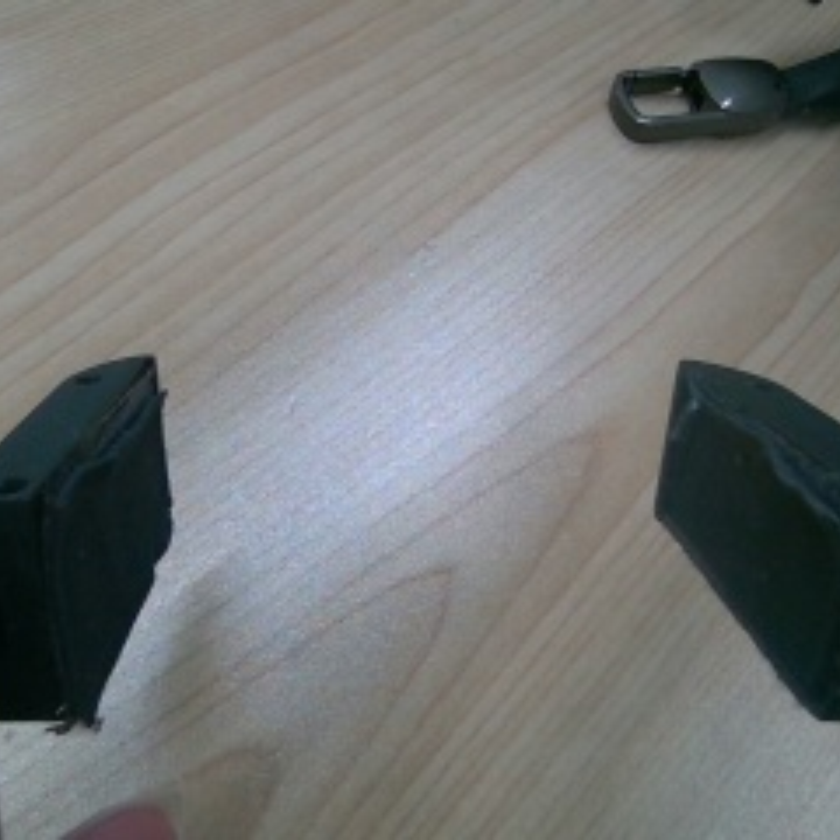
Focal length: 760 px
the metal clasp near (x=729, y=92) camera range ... 18.4 cm
